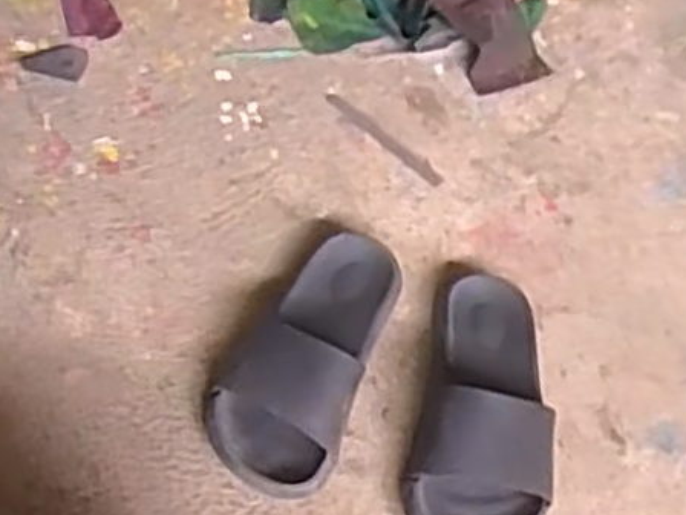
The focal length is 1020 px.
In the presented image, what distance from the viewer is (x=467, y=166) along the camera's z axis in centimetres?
109.0

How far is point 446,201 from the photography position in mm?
1053

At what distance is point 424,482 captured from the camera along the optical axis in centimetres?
82.6

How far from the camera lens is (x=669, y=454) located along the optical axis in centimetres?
93.0

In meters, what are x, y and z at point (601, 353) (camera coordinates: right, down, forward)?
(0.234, 0.090, 0.990)

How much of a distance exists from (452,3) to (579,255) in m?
0.331

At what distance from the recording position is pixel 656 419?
3.145 ft

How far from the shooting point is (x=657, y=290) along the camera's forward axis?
3.427 ft

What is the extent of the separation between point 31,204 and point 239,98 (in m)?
0.263

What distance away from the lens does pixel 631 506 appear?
0.894 metres

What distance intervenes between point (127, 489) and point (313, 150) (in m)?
0.415

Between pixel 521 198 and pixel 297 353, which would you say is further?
pixel 521 198

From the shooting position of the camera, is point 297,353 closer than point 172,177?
Yes

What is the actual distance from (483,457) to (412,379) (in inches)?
4.94

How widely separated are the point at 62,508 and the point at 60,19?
545 mm

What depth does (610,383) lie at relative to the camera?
97.2cm

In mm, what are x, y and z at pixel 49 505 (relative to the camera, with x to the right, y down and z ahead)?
(-231, 195, 770)

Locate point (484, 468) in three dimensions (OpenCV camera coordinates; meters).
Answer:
(0.108, 0.166, 0.822)

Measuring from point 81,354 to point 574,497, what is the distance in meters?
0.433

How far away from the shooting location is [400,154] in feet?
3.526
